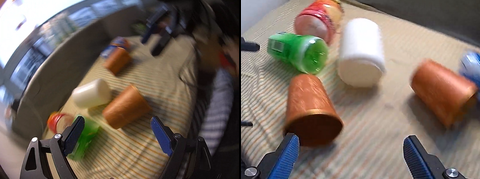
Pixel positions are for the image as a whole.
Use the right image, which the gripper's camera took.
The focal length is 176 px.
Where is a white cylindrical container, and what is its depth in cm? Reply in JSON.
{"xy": [362, 55], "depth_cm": 22.4}
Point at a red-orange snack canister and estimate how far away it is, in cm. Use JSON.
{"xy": [320, 21], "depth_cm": 30.0}
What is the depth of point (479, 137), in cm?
18.8
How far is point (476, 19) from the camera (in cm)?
29.3
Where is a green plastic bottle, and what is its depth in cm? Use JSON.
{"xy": [299, 53], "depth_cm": 26.5}
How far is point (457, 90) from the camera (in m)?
0.171
